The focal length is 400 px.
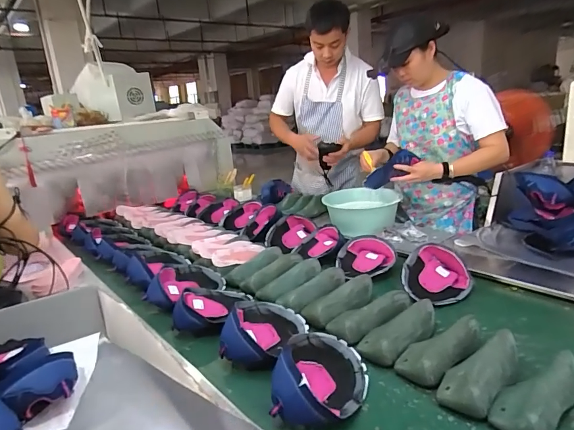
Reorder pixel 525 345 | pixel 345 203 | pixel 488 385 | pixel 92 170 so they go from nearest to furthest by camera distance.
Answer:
1. pixel 488 385
2. pixel 525 345
3. pixel 345 203
4. pixel 92 170

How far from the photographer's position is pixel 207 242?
1.47 metres

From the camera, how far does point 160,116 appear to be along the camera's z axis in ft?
7.42

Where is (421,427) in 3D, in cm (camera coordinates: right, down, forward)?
(22.7, 35.9, 66.7)

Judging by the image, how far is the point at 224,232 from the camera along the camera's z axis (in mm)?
1584

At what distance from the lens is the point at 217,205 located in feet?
6.60

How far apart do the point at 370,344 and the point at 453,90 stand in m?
1.06

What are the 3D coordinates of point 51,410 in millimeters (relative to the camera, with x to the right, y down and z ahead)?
(-426, 353, 715)

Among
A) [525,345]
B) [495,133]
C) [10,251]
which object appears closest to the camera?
[525,345]

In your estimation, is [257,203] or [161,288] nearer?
[161,288]

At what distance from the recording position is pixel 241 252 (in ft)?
4.42

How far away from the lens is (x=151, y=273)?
1248 mm

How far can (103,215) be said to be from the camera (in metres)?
2.11

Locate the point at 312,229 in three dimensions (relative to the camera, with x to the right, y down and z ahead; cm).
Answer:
(10.1, 5.6, 157.3)

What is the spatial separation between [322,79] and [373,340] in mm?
1395

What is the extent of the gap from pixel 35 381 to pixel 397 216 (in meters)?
1.33

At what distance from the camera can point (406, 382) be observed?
30.55 inches

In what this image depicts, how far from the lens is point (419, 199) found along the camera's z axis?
5.252 ft

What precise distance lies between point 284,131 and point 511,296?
1368mm

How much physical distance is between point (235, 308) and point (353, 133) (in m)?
1.37

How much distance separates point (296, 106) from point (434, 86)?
0.72 meters

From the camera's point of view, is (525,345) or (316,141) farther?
(316,141)

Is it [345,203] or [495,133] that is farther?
[345,203]
